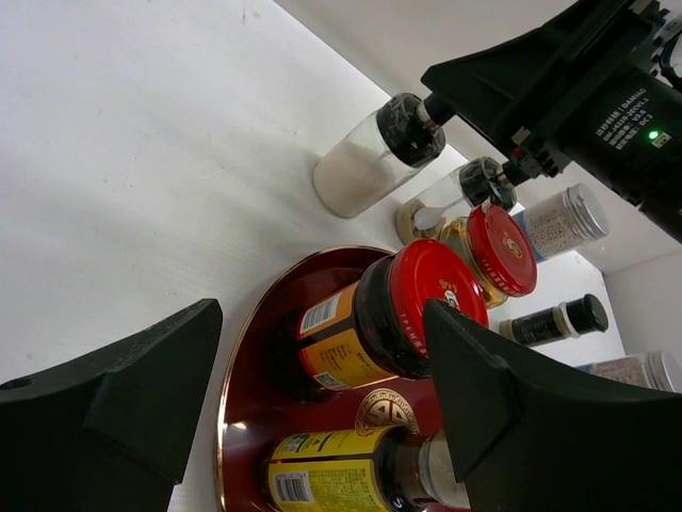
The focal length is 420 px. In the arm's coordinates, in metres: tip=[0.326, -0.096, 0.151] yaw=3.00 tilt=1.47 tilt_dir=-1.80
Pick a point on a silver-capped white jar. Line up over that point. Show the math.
Silver-capped white jar: at (565, 223)
Where the gripper would land: (175, 388)
Error right in the image ≈ 0.294 m
Error up in the image ≈ 0.177 m
Image right, in the arm's axes = (cos(yaw), sin(yaw)) = (cos(3.00), sin(3.00)) = (-0.990, 0.141)
Image up, in the arm's axes = (-sin(yaw), cos(yaw)) = (-0.141, -0.990)
Move = error right * image right + error up * image up = 0.294 * (-0.990, 0.141) + 0.177 * (-0.141, -0.990) = (-0.316, -0.134) m
Target = tip + move = (0.326, -0.096) + (-0.316, -0.134) = (0.010, -0.230) m
Distance to move = sqrt((-0.316)^2 + (-0.134)^2) = 0.343 m
Already lined up (within 0.02 m)? 0.343 >= 0.02, so no
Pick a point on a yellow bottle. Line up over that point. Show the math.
Yellow bottle: at (341, 469)
Where the gripper would land: (175, 388)
Error right in the image ≈ 0.060 m
Error up in the image ≈ -0.045 m
Image right, in the arm's axes = (cos(yaw), sin(yaw)) = (cos(3.00), sin(3.00)) = (-0.990, 0.141)
Image up, in the arm's axes = (-sin(yaw), cos(yaw)) = (-0.141, -0.990)
Move = error right * image right + error up * image up = 0.060 * (-0.990, 0.141) + (-0.045) * (-0.141, -0.990) = (-0.053, 0.053) m
Target = tip + move = (0.326, -0.096) + (-0.053, 0.053) = (0.273, -0.043) m
Distance to move = sqrt((-0.053)^2 + 0.053^2) = 0.075 m
Already lined up (within 0.02 m)? 0.075 >= 0.02, so no
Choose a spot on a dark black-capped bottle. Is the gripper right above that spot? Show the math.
Dark black-capped bottle: at (554, 321)
Where the gripper would land: (175, 388)
Error right in the image ≈ 0.365 m
Error up in the image ≈ 0.117 m
Image right, in the arm's axes = (cos(yaw), sin(yaw)) = (cos(3.00), sin(3.00)) = (-0.990, 0.141)
Image up, in the arm's axes = (-sin(yaw), cos(yaw)) = (-0.141, -0.990)
Move = error right * image right + error up * image up = 0.365 * (-0.990, 0.141) + 0.117 * (-0.141, -0.990) = (-0.378, -0.064) m
Target = tip + move = (0.326, -0.096) + (-0.378, -0.064) = (-0.052, -0.160) m
Distance to move = sqrt((-0.378)^2 + (-0.064)^2) = 0.383 m
Lined up (within 0.02 m)? 0.383 >= 0.02, so no
